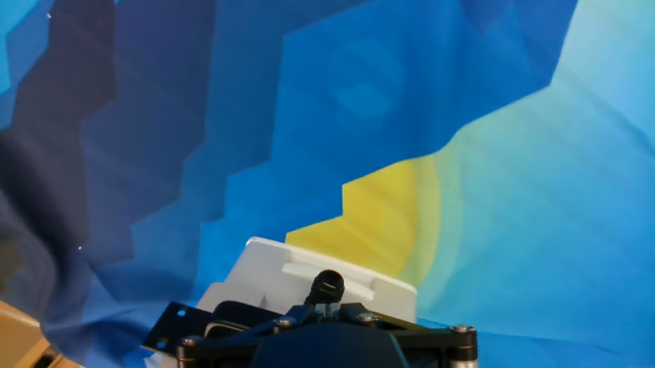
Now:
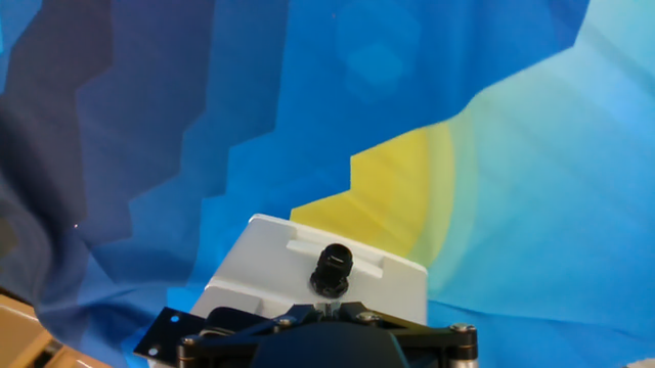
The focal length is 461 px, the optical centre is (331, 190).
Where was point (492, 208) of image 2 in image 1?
[477, 233]
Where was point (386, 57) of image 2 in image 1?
[374, 95]
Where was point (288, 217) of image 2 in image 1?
[283, 240]
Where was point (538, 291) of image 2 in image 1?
[522, 310]
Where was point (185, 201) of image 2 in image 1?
[185, 225]
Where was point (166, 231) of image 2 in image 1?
[166, 253]
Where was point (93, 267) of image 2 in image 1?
[97, 287]
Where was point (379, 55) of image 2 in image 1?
[367, 93]
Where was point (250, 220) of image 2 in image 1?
[247, 243]
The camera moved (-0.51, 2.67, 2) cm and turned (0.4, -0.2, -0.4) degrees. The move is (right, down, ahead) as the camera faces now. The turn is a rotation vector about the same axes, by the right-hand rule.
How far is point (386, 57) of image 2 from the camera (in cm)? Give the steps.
In image 1: (374, 95)
Lens distortion: small
With the camera's turn undone = (374, 95) rotated by (-0.4, 0.2, 0.4) degrees = (376, 99)
Shift in y = 99 - 57 = 42 px
Pixels from centre = 99 - 190 = -91 px
Depth = (focal length · move down - pixels from centre · move ahead) / shift = (461 · 2.67 - (-91) · 2) / 42 = (1230.87 - (-182)) / 42 = 1412.87 / 42 = 33.6 cm
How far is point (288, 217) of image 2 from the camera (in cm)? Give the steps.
In image 1: (283, 240)
Lens distortion: small
With the camera's turn undone = (283, 240) rotated by (-0.4, 0.2, 0.4) degrees = (284, 243)
Shift in y = 243 - 217 = 26 px
Pixels from centre = 243 - 190 = 53 px
Depth = (focal length · move down - pixels from centre · move ahead) / shift = (461 · 2.67 - 53 · 2) / 26 = (1230.87 - 106) / 26 = 1124.87 / 26 = 43.3 cm
